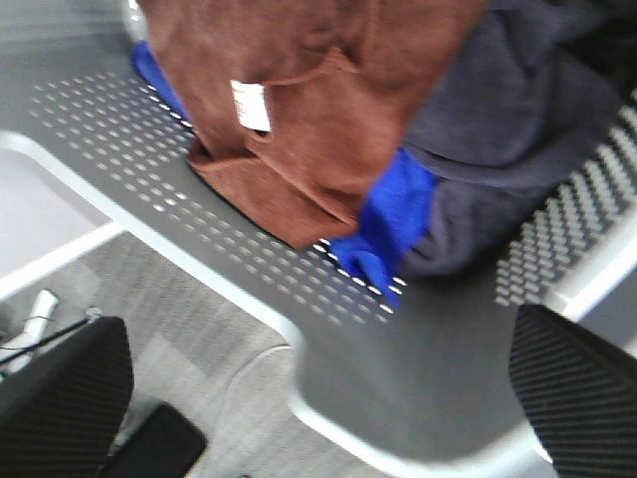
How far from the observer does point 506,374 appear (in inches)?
8.22

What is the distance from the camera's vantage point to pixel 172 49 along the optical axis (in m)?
0.33

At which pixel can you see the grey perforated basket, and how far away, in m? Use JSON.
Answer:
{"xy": [118, 128], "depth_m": 0.316}

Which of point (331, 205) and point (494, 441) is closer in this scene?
point (494, 441)

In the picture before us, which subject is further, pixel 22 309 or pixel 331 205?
pixel 22 309

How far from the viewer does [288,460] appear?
1358 mm

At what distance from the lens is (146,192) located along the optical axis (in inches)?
11.07

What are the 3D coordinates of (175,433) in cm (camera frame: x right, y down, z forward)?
(-40.0, 61.3, 140.4)

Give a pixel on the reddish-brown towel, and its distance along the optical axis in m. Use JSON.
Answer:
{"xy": [298, 101], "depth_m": 0.283}

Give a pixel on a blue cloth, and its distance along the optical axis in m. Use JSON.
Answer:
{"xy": [393, 218], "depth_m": 0.297}

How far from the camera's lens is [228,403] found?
1.38m

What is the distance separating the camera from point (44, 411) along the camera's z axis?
0.09m

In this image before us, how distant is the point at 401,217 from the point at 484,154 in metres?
0.06

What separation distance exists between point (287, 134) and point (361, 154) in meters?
0.05

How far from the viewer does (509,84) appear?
0.794 ft

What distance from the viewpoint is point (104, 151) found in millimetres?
294

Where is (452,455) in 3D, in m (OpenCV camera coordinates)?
(0.052, 0.091, 0.190)

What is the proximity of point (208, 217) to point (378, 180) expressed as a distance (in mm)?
104

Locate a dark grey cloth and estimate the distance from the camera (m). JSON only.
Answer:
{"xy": [508, 128], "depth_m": 0.244}

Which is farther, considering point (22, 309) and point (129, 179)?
point (22, 309)

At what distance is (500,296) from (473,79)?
0.12 m
